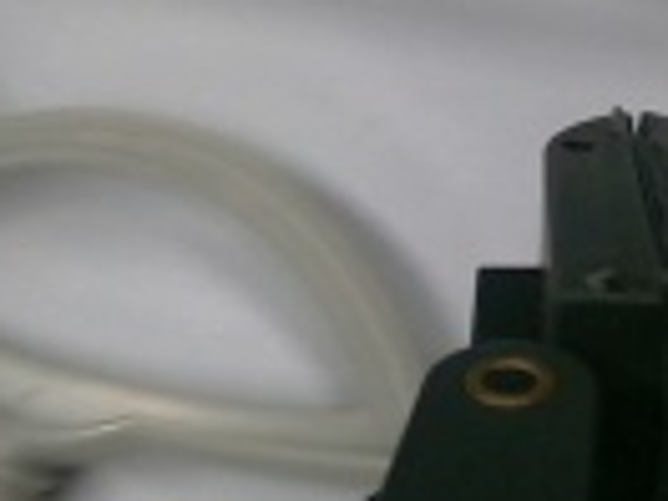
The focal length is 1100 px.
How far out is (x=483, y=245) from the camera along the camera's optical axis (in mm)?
175

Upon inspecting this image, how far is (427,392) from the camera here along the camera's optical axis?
0.247 feet

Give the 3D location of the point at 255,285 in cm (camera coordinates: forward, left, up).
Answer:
(18.5, 1.2, -0.5)

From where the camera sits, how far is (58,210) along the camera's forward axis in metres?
0.203

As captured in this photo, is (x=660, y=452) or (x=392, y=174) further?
(x=392, y=174)

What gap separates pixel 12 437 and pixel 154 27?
0.078 meters

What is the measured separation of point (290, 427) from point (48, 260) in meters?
0.056

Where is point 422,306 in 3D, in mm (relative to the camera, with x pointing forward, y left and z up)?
(174, -14, -8)

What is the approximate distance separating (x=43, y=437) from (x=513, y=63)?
0.096 metres

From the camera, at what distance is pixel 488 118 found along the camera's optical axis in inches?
7.23

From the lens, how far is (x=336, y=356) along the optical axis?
175 millimetres

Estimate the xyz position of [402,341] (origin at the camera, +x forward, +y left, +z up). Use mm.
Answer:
(172, -11, -14)

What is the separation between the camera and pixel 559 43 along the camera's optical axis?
0.185 meters

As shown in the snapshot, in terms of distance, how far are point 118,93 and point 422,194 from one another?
0.063 meters

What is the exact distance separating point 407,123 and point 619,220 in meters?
0.101

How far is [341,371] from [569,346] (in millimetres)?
96

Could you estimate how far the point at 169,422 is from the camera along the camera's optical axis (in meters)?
0.180

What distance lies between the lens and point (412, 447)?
69mm

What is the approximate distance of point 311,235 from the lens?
0.185 m
